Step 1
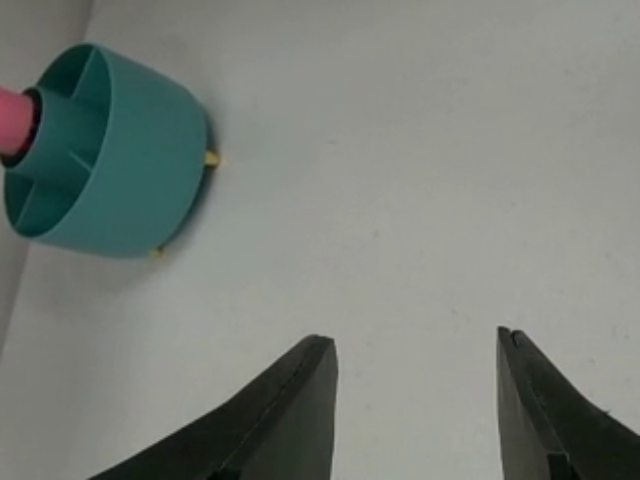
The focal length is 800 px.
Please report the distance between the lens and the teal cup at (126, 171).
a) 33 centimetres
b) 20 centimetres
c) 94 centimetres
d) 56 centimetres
d) 56 centimetres
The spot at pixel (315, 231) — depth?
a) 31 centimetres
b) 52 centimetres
b) 52 centimetres
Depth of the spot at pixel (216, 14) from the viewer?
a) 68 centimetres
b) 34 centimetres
a) 68 centimetres
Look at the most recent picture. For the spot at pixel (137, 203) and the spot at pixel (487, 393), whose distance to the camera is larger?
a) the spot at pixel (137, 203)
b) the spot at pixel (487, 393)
a) the spot at pixel (137, 203)
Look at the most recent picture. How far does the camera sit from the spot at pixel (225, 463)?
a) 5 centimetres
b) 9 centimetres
b) 9 centimetres
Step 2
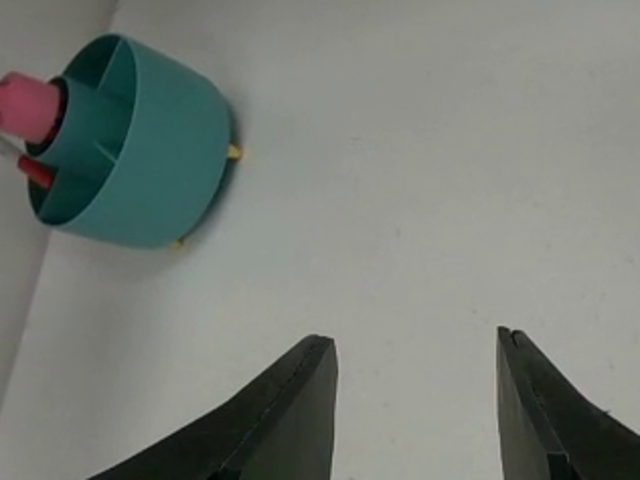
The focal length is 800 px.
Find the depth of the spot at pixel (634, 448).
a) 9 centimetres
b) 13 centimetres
a) 9 centimetres
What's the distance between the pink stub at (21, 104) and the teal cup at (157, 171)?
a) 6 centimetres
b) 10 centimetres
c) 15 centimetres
b) 10 centimetres
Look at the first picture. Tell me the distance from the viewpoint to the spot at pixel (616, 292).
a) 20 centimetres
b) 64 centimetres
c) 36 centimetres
c) 36 centimetres
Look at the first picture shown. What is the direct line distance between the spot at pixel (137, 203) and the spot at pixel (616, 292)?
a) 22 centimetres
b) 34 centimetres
b) 34 centimetres
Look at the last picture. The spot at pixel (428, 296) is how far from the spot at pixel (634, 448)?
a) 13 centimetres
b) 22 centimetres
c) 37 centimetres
c) 37 centimetres
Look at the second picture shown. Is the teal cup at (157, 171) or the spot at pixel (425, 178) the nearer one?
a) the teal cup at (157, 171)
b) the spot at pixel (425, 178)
b) the spot at pixel (425, 178)
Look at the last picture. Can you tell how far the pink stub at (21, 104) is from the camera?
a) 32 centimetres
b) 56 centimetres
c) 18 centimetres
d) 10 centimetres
b) 56 centimetres
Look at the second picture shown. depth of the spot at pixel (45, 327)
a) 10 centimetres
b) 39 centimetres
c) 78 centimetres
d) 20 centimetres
c) 78 centimetres
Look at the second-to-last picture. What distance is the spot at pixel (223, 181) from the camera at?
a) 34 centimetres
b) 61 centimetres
b) 61 centimetres
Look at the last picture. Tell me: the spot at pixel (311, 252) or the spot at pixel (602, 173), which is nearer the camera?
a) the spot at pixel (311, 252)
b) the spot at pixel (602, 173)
b) the spot at pixel (602, 173)
